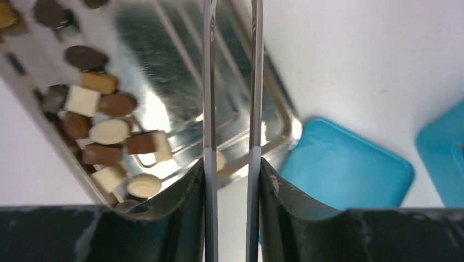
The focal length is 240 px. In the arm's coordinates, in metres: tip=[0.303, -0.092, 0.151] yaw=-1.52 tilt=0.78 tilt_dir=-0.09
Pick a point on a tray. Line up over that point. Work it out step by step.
Tray: pixel (145, 32)
Where the gripper would land: (218, 134)
Gap right in the image ≈ -0.079 m
Gap up in the image ≈ 0.117 m
Image right, in the arm's axes = (cos(yaw), sin(yaw)) = (cos(-1.52), sin(-1.52)) = (0.051, -0.999)
Image up, in the arm's axes = (-sin(yaw), cos(yaw)) = (0.999, 0.051)
Move = gap right · image right + gap up · image up = -0.079 · (0.051, -0.999) + 0.117 · (0.999, 0.051) = (0.113, 0.085) m
Target = tip + move = (0.303, -0.092) + (0.113, 0.085) = (0.416, -0.007) m
Distance to move = √(0.113² + 0.085²) = 0.141 m
Lined up before moving (within 0.02 m)? 0.141 ≥ 0.02, so no
